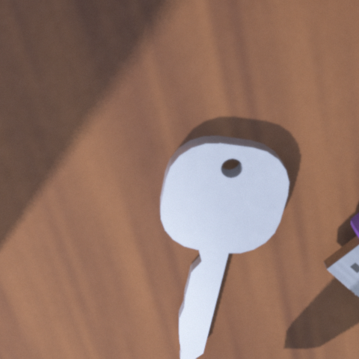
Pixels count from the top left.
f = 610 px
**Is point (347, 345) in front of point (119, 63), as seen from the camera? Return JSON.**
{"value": false}

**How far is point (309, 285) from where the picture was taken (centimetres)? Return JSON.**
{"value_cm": 13.2}

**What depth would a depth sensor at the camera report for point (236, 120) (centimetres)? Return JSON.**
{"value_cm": 11.3}

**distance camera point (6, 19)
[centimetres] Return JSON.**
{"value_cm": 10.2}

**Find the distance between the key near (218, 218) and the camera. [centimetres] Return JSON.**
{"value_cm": 11.9}

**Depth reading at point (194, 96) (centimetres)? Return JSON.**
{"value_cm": 11.1}

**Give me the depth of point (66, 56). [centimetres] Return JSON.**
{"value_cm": 10.6}

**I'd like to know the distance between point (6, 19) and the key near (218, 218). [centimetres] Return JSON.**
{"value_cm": 5.4}

